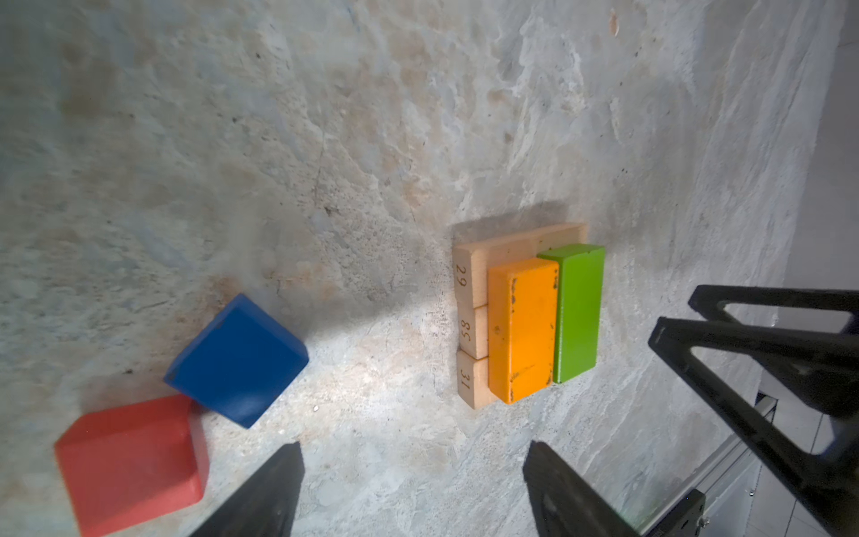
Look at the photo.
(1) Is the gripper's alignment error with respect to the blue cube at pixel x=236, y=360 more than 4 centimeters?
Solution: Yes.
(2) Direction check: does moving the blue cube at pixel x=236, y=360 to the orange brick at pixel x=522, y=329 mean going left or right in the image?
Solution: Right.
